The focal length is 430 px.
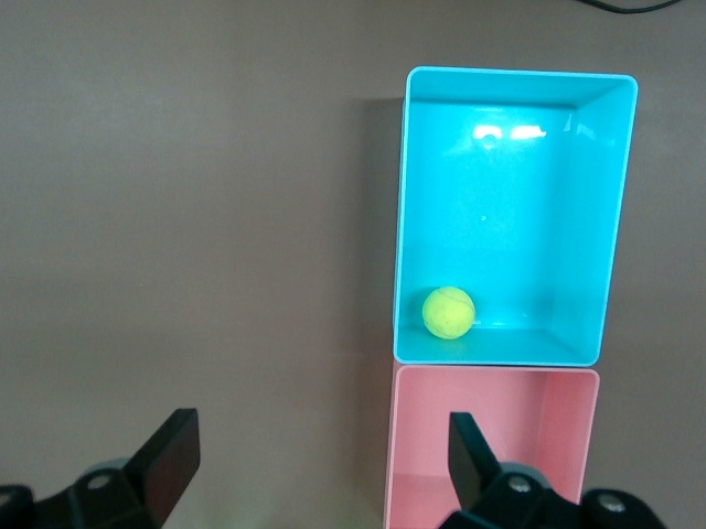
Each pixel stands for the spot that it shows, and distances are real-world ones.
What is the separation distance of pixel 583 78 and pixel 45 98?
0.621m

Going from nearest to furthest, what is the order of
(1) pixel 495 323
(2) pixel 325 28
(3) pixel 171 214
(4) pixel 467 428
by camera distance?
(4) pixel 467 428 < (2) pixel 325 28 < (3) pixel 171 214 < (1) pixel 495 323

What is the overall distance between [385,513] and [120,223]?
0.516 metres

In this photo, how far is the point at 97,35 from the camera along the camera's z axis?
50.8 centimetres

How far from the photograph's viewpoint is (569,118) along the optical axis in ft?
1.765

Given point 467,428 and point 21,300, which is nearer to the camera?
point 467,428

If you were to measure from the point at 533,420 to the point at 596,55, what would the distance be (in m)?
0.492

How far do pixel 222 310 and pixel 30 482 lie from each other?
38.7 cm

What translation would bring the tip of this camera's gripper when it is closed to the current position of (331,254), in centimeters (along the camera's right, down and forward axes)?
(-2.1, -7.6, 39.8)

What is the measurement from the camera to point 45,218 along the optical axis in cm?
54.5

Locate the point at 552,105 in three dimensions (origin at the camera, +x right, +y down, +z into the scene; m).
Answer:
(0.245, -0.201, 0.529)

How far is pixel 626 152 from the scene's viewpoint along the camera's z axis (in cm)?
44.5

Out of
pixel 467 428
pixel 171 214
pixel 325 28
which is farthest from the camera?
pixel 171 214

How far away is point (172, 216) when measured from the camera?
548 mm

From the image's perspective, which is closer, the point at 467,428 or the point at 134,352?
the point at 467,428

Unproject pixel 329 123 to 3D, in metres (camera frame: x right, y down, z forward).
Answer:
(-0.033, -0.178, 0.532)

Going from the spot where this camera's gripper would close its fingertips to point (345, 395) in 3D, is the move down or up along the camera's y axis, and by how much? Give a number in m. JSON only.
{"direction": "down", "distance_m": 0.121}

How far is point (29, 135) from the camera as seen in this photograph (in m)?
0.526

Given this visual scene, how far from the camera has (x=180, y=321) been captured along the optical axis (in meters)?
0.574

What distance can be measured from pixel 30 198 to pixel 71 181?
59mm

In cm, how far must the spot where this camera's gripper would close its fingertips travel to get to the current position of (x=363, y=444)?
49.0

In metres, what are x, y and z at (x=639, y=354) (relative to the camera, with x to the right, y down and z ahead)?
(0.400, 0.124, 0.596)

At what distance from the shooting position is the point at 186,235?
0.553m

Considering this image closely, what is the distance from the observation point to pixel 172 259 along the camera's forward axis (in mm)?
558

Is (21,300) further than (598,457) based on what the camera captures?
No

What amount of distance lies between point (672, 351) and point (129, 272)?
0.754m

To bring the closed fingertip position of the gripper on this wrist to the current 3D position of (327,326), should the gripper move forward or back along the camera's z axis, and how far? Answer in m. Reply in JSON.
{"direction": "forward", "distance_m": 0.416}
